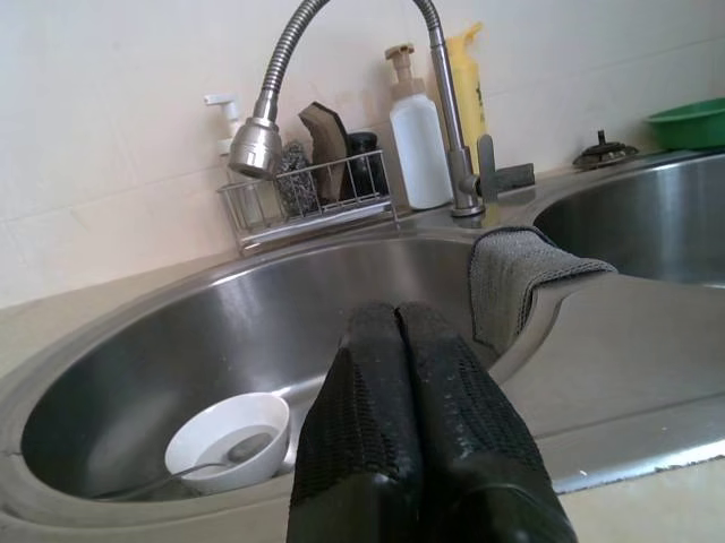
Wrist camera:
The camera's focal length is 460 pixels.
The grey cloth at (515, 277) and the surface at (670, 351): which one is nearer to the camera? That's the surface at (670, 351).
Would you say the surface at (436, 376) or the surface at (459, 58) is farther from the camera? The more distant is the surface at (459, 58).
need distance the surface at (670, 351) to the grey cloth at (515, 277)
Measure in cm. Roughly 13.4 centimeters.
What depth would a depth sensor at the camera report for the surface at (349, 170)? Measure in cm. It's 53.6 centimeters away.
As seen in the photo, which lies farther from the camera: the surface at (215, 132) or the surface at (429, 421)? The surface at (215, 132).
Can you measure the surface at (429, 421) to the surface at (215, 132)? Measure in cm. Around 58.6 centimeters.
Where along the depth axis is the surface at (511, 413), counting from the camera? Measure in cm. Maybe 6.5 centimeters.
